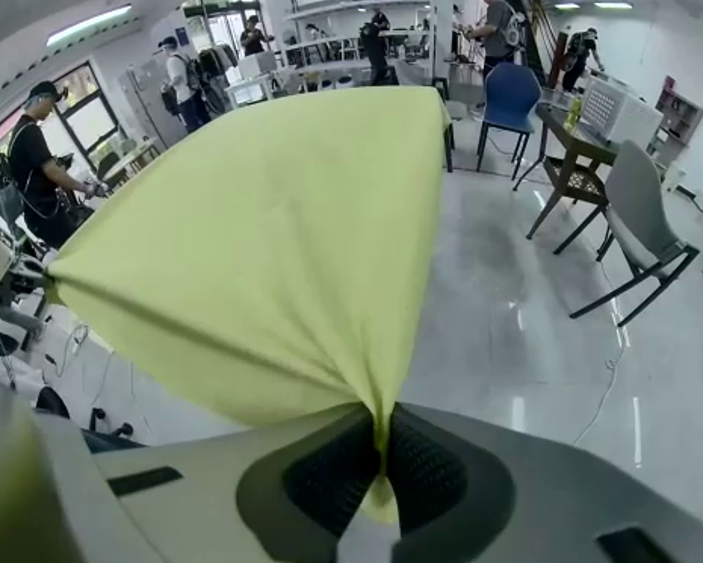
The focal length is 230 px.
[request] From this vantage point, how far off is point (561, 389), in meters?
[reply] 0.987
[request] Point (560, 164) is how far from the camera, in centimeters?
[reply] 142.7
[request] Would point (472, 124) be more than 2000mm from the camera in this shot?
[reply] yes
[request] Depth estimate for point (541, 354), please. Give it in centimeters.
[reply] 113.3
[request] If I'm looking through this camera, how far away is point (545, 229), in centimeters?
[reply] 167.5
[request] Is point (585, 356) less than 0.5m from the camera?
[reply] no
